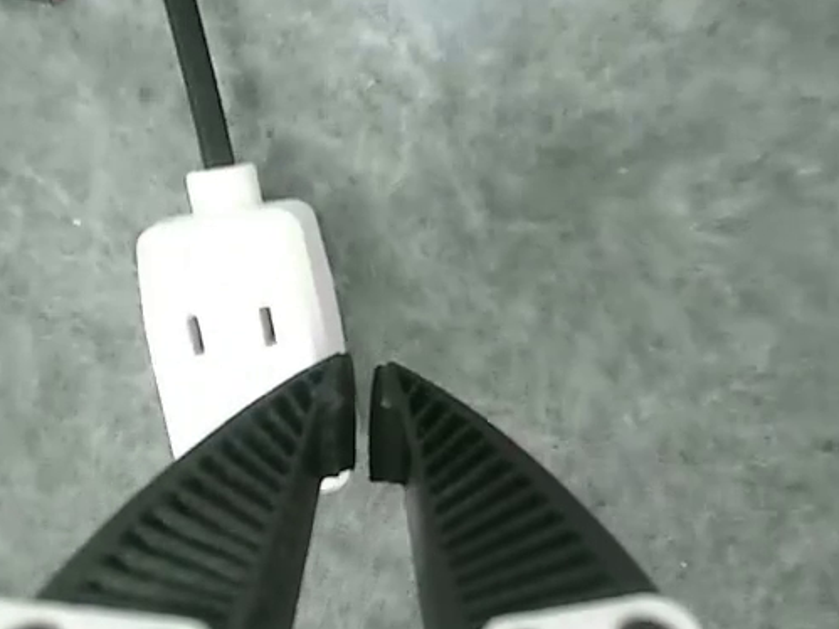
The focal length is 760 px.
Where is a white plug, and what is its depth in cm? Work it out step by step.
Pixel: (241, 310)
Edges: (145, 323), (332, 281)
Apparent size = √((332 − 145)² + (323 − 281)²) = 192 px
Physical size ≈ 3.1 cm
Depth = focal length × physical size ÷ apparent size = 760 × 3.1 ÷ 192 = 12.3 cm
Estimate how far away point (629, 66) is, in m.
0.13
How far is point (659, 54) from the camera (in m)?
0.13
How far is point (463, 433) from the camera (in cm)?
11.1
